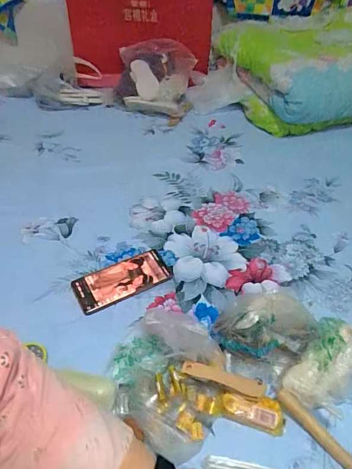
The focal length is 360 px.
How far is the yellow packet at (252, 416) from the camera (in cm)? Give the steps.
Edges: (220, 399), (284, 421)
Actual size across the line of sight ≈ 9.1 cm
Size in the image = √((284 − 220)² + (421 − 399)²) = 68 px
Distance from the camera = focal length × actual size ÷ size in the image = 360 × 9.1 ÷ 68 = 48.2 cm
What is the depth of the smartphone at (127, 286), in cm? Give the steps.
Edges: (76, 300), (163, 261)
Actual size across the line of sight ≈ 16.8 cm
Size in the image = √((163 − 76)² + (300 − 261)²) = 95 px
Distance from the camera = focal length × actual size ÷ size in the image = 360 × 16.8 ÷ 95 = 63.7 cm
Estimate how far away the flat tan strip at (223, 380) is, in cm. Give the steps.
Edges: (182, 364), (265, 392)
Actual size across the line of sight ≈ 12.5 cm
Size in the image = √((265 − 182)² + (392 − 364)²) = 88 px
Distance from the camera = focal length × actual size ÷ size in the image = 360 × 12.5 ÷ 88 = 51.1 cm
